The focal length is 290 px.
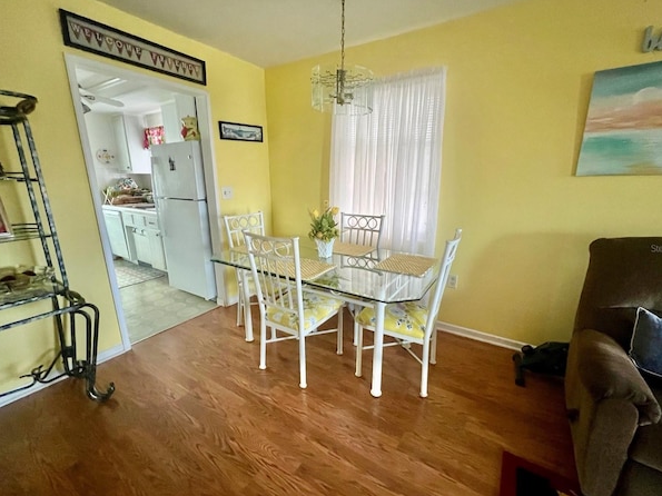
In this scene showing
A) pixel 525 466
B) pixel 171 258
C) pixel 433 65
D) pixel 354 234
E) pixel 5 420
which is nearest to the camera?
pixel 525 466

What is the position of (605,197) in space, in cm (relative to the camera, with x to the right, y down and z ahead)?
(175, -32, 181)

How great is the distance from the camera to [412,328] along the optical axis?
1.74m

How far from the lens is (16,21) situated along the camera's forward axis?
5.44ft

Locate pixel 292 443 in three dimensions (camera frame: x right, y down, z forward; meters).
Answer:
(-0.20, 1.02, 1.52)

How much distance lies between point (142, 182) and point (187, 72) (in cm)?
339

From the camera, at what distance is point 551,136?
6.28 feet

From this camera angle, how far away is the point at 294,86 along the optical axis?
2970 mm

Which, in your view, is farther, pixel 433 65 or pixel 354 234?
pixel 354 234

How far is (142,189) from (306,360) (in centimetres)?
455

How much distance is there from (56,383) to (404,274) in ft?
8.01

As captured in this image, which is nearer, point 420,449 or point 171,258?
point 420,449

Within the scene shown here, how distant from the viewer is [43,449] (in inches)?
60.2

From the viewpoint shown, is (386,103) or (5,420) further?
(386,103)

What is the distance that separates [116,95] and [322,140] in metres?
2.73

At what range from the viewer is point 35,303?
190cm

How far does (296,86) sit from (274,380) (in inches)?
107

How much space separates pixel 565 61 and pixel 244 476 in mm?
2965

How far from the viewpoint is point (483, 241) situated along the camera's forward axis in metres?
2.28

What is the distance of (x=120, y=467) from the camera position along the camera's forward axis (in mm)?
1424

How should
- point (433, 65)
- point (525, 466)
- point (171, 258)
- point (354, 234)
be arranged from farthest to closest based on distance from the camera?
1. point (171, 258)
2. point (354, 234)
3. point (433, 65)
4. point (525, 466)

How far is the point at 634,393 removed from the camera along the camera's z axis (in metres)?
1.02

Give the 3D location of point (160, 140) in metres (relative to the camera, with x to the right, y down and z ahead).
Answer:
(-2.63, -1.66, 4.58)
